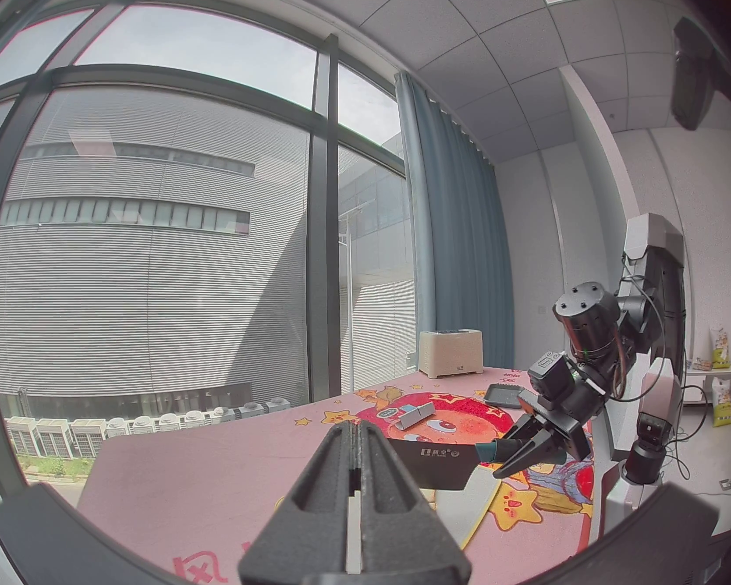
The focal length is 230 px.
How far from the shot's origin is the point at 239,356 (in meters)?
0.80

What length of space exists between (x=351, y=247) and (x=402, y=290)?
45.7cm

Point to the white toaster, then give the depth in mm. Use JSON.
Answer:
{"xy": [451, 352], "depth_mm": 770}

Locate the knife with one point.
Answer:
(431, 462)

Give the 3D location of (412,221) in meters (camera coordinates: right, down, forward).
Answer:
(0.281, -0.420, 1.329)

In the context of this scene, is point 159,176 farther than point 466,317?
No

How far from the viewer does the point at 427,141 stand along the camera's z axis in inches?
57.31

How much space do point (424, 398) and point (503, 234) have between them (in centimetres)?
268.9

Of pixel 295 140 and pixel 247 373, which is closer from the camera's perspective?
pixel 247 373

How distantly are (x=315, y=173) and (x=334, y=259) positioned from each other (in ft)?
1.53

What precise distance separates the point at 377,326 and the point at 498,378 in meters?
0.71

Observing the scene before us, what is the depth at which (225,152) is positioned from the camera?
2.613 ft

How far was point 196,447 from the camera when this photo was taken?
0.28 metres

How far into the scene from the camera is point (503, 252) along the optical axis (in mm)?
2440

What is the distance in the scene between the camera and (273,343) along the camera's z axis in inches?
35.59

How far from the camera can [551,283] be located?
2240 millimetres

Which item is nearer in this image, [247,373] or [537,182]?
[247,373]

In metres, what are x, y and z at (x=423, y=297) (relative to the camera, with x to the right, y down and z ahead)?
(0.316, 0.025, 1.242)

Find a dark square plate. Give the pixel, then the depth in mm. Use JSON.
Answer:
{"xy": [505, 395], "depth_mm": 539}

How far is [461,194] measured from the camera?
1.75m
